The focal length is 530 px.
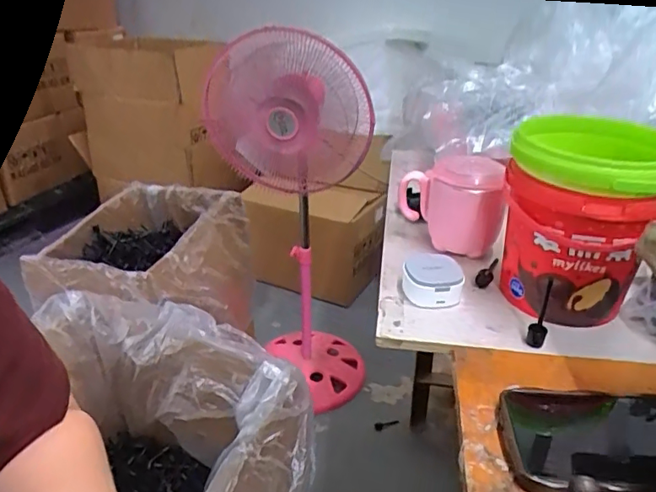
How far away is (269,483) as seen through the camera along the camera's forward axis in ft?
2.130

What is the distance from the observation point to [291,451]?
704 mm

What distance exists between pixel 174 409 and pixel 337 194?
1.072 meters

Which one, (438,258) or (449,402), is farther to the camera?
(449,402)

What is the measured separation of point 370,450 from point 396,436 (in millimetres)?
74

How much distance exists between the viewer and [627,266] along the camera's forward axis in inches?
16.84

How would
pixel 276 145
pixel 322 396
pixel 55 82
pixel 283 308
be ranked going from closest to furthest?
pixel 276 145
pixel 322 396
pixel 283 308
pixel 55 82

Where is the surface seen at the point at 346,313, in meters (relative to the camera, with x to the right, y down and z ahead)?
(0.057, 0.212, 1.664)

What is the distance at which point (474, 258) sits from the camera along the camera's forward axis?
1.858 ft

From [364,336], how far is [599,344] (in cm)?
119.3

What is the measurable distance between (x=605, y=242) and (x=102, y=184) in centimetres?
183.1

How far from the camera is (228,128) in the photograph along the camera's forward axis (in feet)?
3.756

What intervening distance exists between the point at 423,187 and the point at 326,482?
0.781m

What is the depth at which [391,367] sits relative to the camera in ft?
5.123

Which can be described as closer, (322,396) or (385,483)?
(385,483)

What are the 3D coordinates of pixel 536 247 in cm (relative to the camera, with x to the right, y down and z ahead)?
(17.4, 0.1, 44.4)

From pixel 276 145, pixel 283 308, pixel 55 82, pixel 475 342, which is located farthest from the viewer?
pixel 55 82

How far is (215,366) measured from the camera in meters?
0.796

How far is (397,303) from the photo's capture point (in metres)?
0.488

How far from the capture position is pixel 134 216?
55.01 inches

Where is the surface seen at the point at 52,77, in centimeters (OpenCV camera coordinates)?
(-111.5, -68.5, 215.3)

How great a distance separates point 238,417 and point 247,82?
63.8cm

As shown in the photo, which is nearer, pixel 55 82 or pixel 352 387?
pixel 352 387
